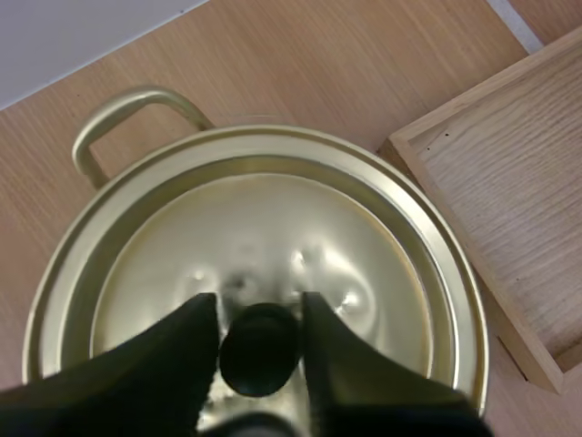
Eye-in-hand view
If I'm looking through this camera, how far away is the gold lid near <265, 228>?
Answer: The gold lid near <265, 228> sits about 5.6 in away.
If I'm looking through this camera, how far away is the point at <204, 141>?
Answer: The point at <204, 141> sits about 5.7 in away.
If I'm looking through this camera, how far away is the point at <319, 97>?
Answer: The point at <319, 97> sits about 9.0 in away.
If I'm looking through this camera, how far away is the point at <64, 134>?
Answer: The point at <64, 134> sits about 8.8 in away.
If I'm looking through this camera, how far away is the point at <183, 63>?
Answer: The point at <183, 63> sits about 9.2 in away.
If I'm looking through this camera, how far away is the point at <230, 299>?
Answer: The point at <230, 299> sits about 5.4 in away.
